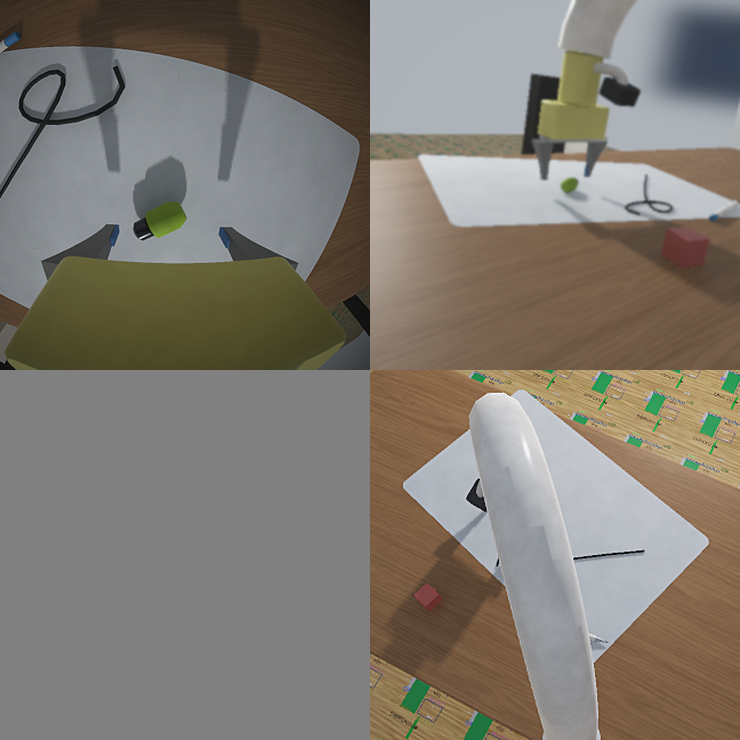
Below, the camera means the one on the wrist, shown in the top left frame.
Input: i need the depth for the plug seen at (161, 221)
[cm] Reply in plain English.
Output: Looking through the camera, the plug seen at (161, 221) is about 13.3 cm away.
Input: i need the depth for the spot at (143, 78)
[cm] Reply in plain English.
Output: Looking through the camera, the spot at (143, 78) is about 12.4 cm away.
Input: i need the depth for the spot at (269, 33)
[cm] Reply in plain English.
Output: Looking through the camera, the spot at (269, 33) is about 12.2 cm away.
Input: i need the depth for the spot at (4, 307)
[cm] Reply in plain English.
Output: Looking through the camera, the spot at (4, 307) is about 17.7 cm away.
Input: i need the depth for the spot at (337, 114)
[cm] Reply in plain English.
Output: Looking through the camera, the spot at (337, 114) is about 14.7 cm away.
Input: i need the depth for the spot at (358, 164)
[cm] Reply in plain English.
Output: Looking through the camera, the spot at (358, 164) is about 16.4 cm away.
